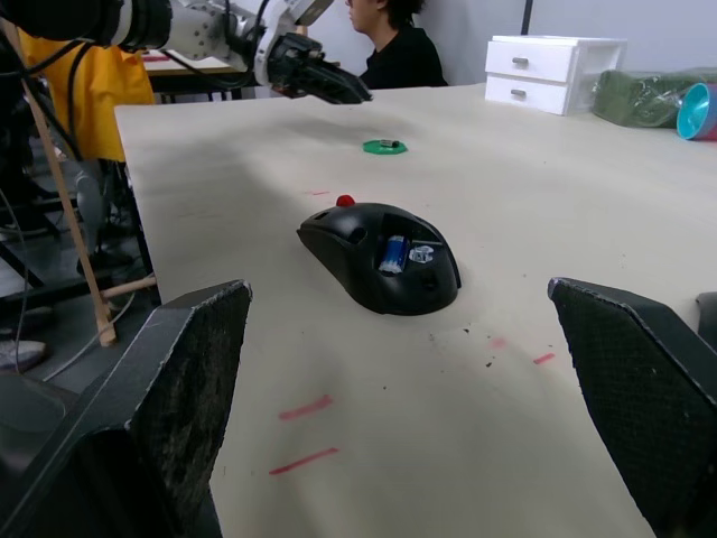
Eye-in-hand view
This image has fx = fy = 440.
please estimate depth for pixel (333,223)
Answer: 24 centimetres
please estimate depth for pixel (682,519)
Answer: 6 centimetres
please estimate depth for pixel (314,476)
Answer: 13 centimetres
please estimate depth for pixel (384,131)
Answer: 54 centimetres
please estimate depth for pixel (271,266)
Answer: 25 centimetres
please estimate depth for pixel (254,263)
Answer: 25 centimetres
